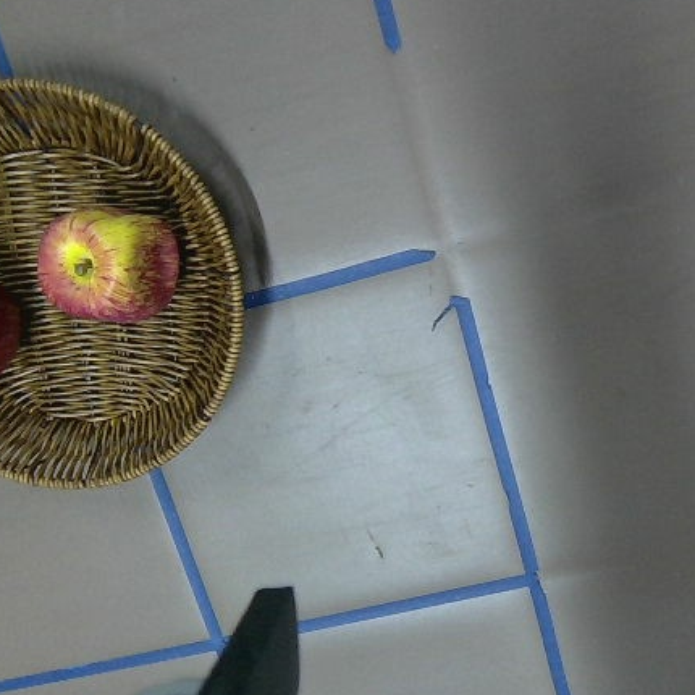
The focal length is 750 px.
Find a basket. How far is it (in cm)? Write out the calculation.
Pixel: (227, 299)
Endpoints: (85, 91), (85, 487)
Span in pixels = 487 − 91 = 396 px
True span ≈ 24.2 cm
Distance from the camera = focal length × true span / span in pixels = 750 × 24.2 / 396 = 45.8 cm
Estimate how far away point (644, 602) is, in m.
0.522
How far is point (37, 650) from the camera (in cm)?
55.8
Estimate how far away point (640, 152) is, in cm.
44.9
